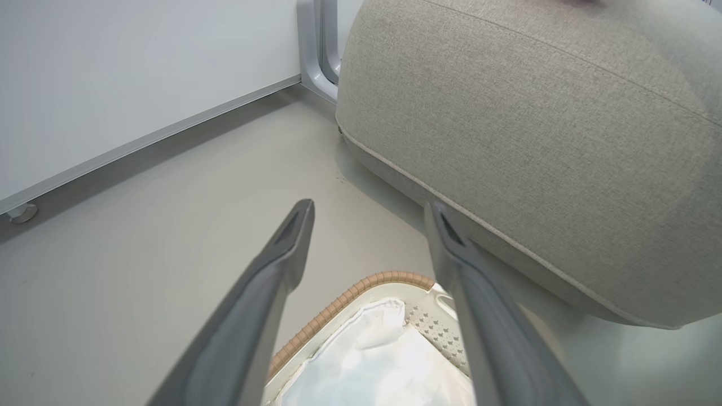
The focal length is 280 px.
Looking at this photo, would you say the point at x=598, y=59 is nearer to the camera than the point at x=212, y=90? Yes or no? Yes.
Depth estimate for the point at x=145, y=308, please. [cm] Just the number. 30.9
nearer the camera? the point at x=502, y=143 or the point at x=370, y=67 point at x=502, y=143
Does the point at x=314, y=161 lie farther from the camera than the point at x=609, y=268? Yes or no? Yes.
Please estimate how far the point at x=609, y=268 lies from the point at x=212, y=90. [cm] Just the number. 63.0
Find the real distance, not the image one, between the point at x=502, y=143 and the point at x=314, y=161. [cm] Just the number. 32.1
